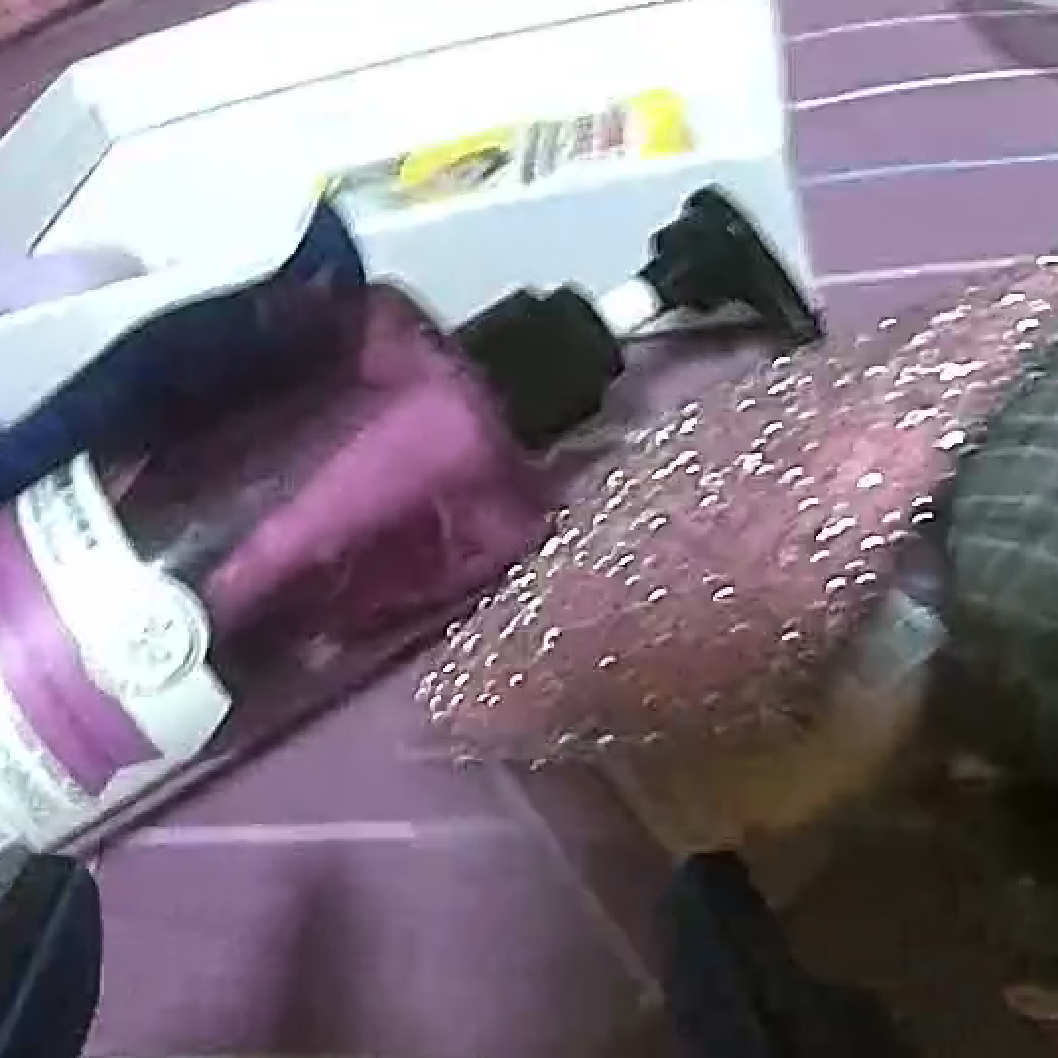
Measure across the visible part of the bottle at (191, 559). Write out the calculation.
Actual size ≈ 5.0 cm
Edge pixels: (126, 451), (290, 723)
Apparent size = sqrt((290 - 126)^2 + (723 - 451)^2) = 318 px
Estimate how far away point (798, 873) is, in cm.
15.2
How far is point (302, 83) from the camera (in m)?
0.420
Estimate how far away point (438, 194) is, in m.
0.269
